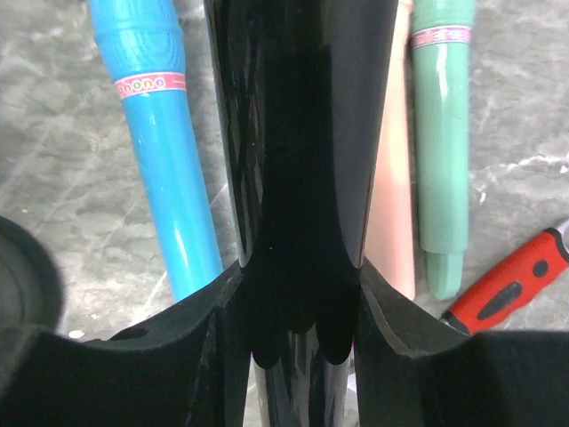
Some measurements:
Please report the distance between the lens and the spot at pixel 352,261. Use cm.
Roughly 10.6 centimeters from the viewpoint.
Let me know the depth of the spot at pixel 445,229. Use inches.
About 9.5 inches from the camera.
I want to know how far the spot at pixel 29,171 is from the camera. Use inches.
It's 9.5 inches away.
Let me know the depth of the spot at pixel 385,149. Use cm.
Maybe 23.1 centimeters.
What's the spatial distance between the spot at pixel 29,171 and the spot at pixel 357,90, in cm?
roughly 23.3 centimeters
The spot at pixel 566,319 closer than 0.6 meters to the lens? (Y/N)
Y
